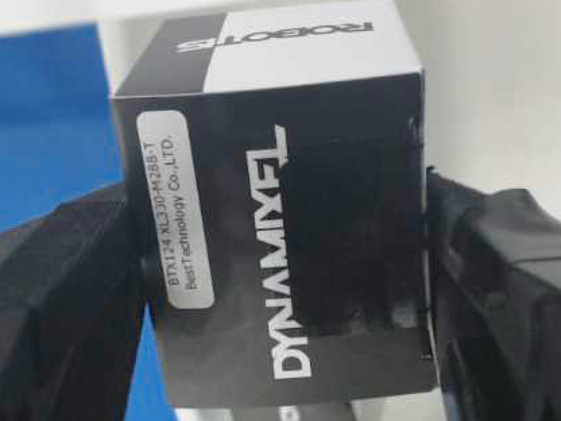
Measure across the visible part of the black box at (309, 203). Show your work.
Real span: about 3.9 cm
Opposite edges: (137, 220), (423, 193)
Span in pixels = sqrt((423 - 137)^2 + (220 - 193)^2) = 287 px
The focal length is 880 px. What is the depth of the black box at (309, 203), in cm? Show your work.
Depth = focal length * real span / span in pixels = 880 * 3.9 / 287 = 12.0 cm
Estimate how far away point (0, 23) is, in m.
0.265
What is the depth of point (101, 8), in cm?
25.9
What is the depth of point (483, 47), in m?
0.327
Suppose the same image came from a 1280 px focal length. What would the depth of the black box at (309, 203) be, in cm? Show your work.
Depth = focal length * real span / span in pixels = 1280 * 3.9 / 287 = 17.4 cm
